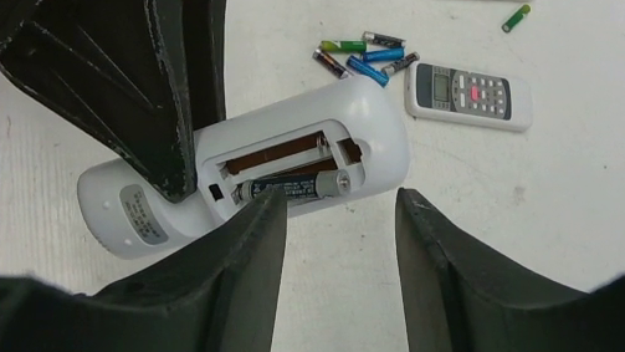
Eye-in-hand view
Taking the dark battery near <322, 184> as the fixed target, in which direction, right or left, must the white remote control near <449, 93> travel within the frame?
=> left
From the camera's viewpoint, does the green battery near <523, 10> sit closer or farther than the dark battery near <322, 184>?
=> farther
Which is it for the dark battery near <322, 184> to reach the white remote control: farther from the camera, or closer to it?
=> farther
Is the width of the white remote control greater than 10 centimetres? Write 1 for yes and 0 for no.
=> 0
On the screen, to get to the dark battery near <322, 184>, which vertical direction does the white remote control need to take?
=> down
